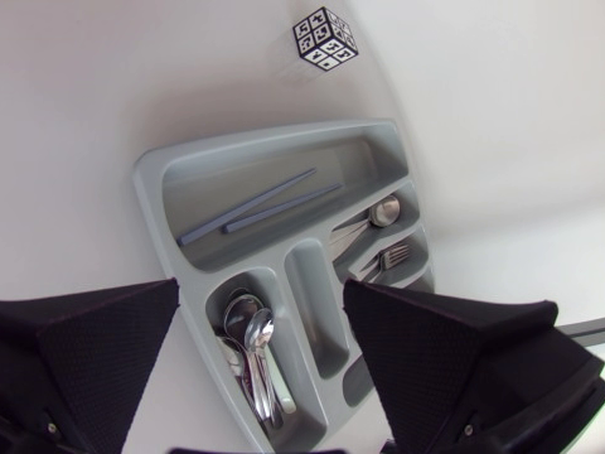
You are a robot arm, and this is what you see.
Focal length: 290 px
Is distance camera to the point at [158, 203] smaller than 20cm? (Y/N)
Y.
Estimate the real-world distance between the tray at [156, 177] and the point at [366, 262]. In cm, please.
24.7
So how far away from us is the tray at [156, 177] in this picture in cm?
15.0
